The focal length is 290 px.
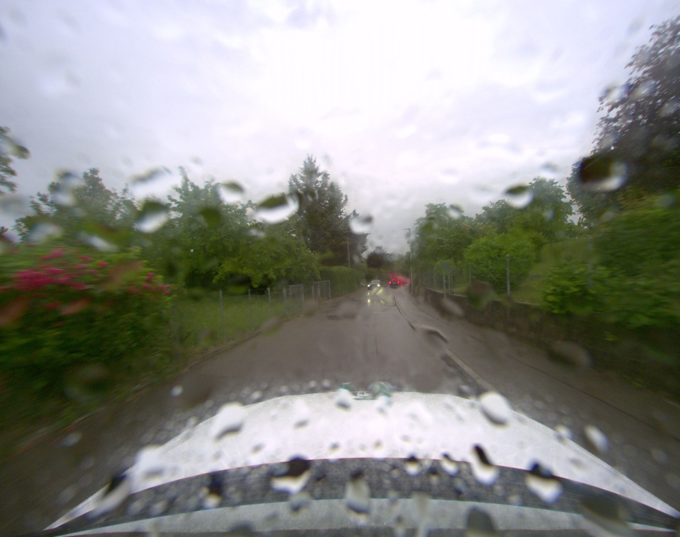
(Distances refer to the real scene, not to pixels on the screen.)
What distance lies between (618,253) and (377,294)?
24.1 meters

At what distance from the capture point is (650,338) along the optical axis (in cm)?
307

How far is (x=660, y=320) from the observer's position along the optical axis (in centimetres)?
297

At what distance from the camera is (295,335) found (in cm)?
816

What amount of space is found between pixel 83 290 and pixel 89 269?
256 millimetres

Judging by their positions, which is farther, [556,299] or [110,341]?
[556,299]

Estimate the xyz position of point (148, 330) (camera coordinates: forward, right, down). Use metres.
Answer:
(4.57, -2.87, 0.93)

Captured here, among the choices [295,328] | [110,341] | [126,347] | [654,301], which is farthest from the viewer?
[295,328]

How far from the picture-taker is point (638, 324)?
3.15 m

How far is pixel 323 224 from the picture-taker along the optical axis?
38.7 meters

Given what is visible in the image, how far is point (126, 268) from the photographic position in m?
3.96

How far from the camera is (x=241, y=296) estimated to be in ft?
59.7

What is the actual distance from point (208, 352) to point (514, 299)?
688 centimetres

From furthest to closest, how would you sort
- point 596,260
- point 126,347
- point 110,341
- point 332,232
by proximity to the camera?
point 332,232 > point 596,260 > point 126,347 > point 110,341

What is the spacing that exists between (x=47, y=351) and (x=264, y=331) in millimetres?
5770

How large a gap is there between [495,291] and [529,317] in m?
3.99

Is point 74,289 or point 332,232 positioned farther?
point 332,232

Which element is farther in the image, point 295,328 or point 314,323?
point 314,323

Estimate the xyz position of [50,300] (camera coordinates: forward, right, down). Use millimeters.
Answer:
(3316, -3066, 349)

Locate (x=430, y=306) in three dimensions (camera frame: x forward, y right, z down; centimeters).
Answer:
(1384, 446, 184)

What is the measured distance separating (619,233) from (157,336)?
25.0ft

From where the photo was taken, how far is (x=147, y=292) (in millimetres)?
4342

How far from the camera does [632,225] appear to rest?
4.29 metres
